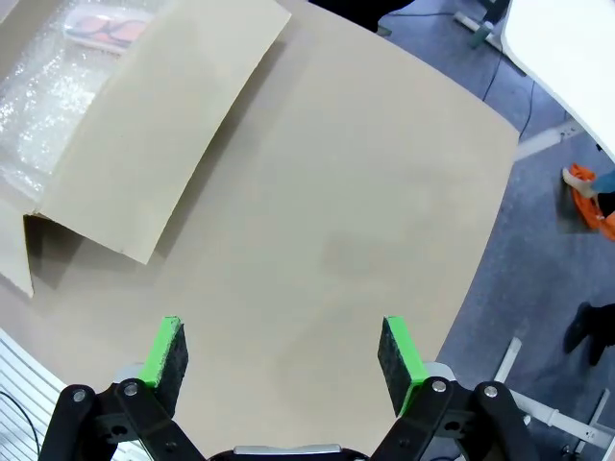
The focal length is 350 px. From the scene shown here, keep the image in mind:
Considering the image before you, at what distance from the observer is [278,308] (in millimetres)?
372

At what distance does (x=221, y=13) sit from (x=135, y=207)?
23.0cm

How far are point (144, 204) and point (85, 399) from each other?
0.268 metres

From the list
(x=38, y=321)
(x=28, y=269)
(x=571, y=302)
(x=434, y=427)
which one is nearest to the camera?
(x=434, y=427)

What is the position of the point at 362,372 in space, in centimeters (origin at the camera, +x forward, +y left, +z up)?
(37.8, -6.3, -15.5)

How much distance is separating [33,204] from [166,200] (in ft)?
0.543

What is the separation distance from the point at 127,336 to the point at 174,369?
28.7 cm

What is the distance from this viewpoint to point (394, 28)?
4.558 feet

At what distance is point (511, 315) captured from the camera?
1323 mm

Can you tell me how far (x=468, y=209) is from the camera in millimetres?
411

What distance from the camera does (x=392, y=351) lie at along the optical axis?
0.395ft

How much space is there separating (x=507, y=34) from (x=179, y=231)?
616mm

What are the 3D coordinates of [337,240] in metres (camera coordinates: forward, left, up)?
(0.386, -0.033, -0.003)

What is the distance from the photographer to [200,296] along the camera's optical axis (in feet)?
1.192

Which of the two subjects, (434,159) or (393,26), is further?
(393,26)

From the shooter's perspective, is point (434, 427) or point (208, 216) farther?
point (208, 216)

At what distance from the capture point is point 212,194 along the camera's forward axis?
373mm

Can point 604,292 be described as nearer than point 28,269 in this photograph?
No

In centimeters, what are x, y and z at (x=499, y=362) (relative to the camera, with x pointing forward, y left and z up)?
(129.9, -83.6, -54.7)

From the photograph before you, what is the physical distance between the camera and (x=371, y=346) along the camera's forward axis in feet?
1.251

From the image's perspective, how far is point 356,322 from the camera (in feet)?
1.251

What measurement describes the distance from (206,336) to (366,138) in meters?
0.292

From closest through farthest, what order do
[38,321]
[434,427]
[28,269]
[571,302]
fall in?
[434,427] → [28,269] → [38,321] → [571,302]
